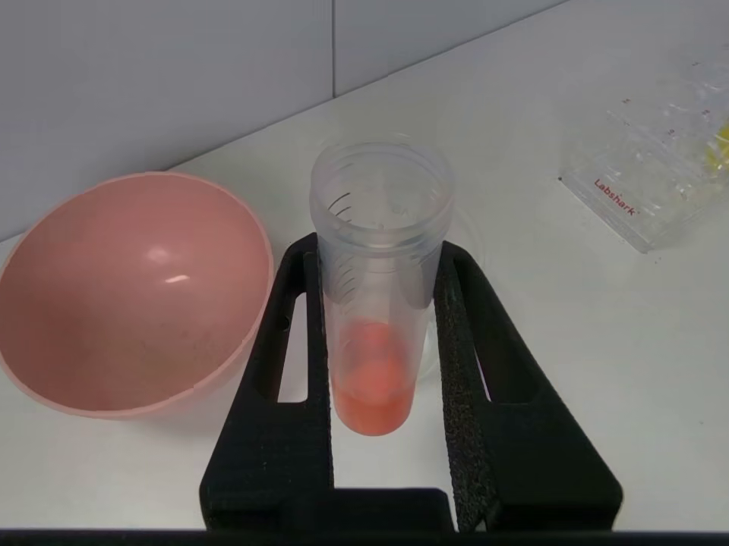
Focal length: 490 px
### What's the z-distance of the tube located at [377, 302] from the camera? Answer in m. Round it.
0.12 m

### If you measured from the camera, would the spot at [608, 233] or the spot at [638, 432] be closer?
The spot at [638, 432]

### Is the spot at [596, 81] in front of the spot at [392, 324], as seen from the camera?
No

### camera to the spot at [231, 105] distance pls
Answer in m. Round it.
0.38 m

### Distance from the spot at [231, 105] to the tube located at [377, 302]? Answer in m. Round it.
0.32 m

